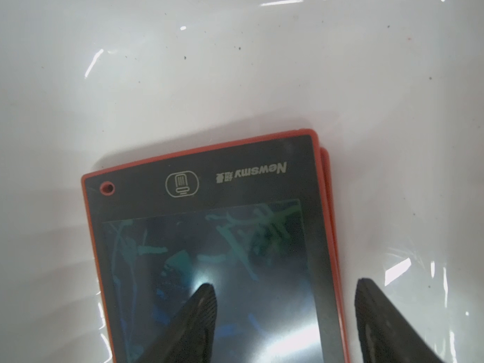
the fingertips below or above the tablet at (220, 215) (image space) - below
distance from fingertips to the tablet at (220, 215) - 4 cm
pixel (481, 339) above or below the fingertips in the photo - below
